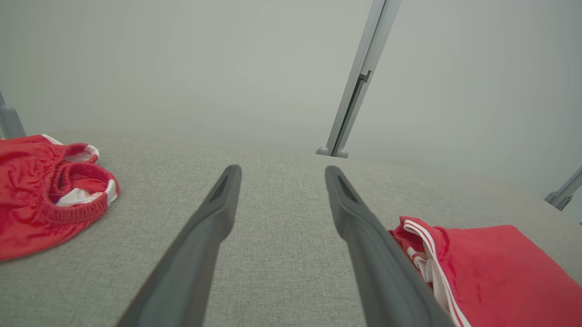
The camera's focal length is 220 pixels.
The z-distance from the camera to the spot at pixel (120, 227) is 21.7 centimetres.
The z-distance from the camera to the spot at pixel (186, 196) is 26.9 centimetres.
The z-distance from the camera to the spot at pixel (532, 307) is 19.1 centimetres.
